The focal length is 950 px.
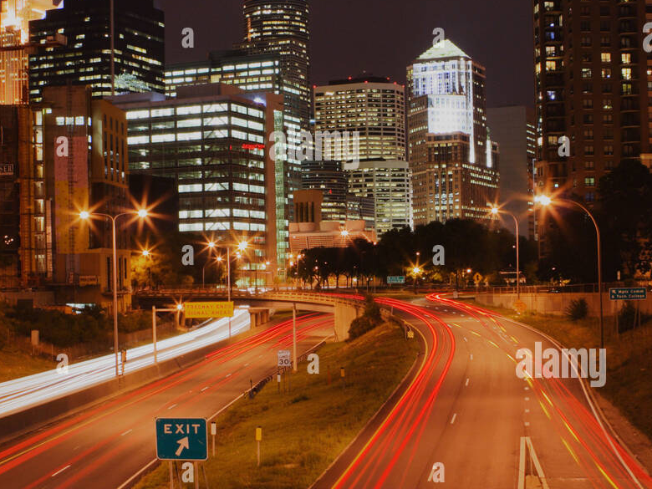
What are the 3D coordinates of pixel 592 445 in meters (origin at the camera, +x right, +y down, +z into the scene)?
(9.72, 7.31, 35.36)

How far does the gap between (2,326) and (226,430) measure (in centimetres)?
3562

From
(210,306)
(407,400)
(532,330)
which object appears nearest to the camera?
(407,400)

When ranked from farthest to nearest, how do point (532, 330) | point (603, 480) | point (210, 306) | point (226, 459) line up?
point (532, 330), point (210, 306), point (226, 459), point (603, 480)

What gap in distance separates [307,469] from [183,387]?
33.3m

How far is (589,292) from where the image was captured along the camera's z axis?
8017 centimetres

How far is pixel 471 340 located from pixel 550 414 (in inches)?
1113

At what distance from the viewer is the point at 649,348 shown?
52637mm

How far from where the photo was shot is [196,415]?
171 feet

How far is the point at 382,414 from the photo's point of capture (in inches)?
1694

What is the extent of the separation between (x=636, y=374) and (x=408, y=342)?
23654 millimetres

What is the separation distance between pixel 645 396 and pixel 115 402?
92.1ft

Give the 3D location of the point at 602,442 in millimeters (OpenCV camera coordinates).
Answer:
(10245, 7327, 35896)

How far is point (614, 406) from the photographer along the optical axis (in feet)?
143

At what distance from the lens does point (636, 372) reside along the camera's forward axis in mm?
48398

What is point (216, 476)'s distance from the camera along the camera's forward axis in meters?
32.2

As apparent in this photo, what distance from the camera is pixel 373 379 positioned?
53.7 m

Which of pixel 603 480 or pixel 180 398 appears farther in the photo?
pixel 180 398

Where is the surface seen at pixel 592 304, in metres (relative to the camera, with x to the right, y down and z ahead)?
(21.05, 4.73, 75.82)

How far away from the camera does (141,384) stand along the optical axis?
6099cm

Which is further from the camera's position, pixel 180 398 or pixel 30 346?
pixel 30 346

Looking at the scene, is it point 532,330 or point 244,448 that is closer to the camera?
point 244,448

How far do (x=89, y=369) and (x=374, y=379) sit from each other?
22.7 m
